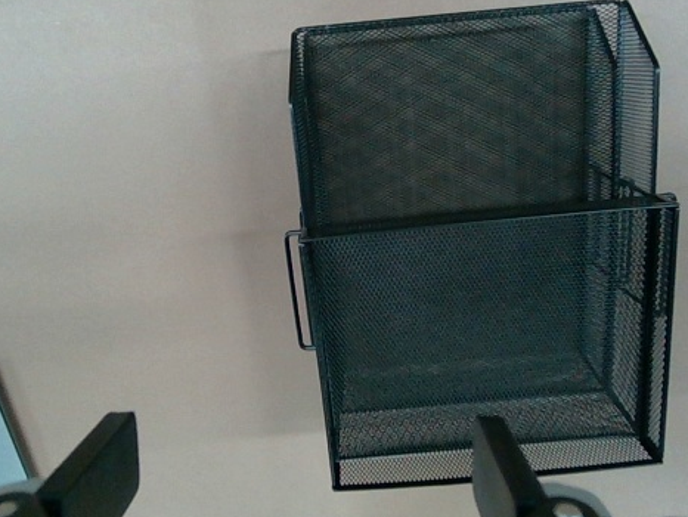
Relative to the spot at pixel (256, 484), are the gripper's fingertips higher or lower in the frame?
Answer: higher
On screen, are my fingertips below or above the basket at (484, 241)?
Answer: below
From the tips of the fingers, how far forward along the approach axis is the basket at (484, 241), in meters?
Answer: 0.362
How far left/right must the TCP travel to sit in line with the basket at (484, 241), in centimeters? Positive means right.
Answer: 13.9
